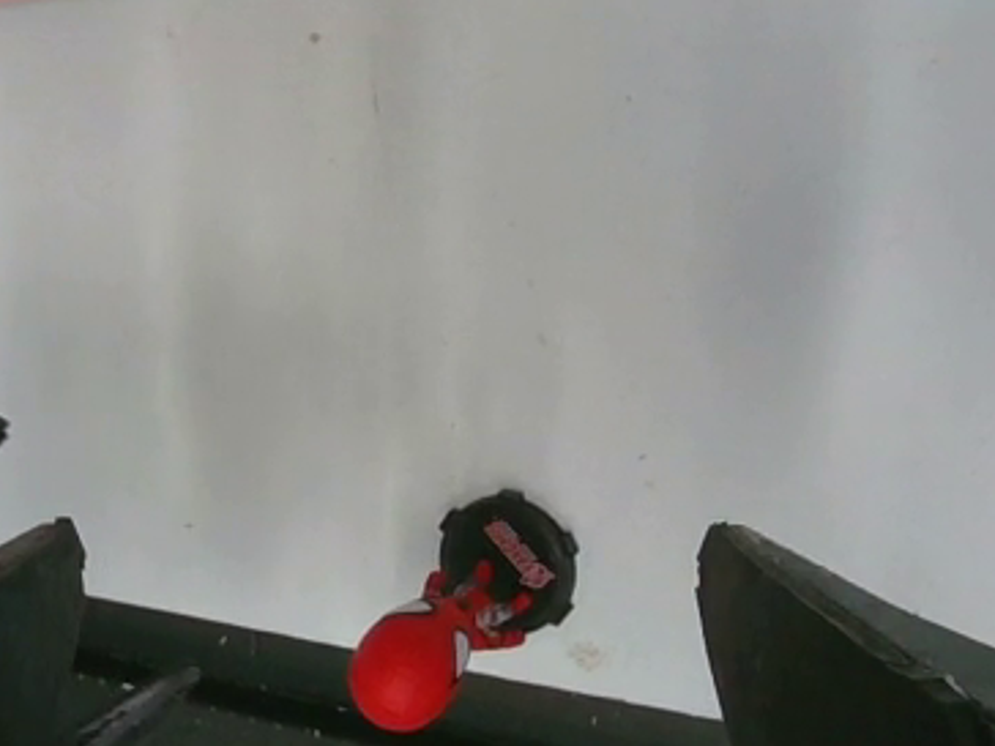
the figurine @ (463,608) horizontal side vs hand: right
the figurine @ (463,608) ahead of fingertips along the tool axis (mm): 103
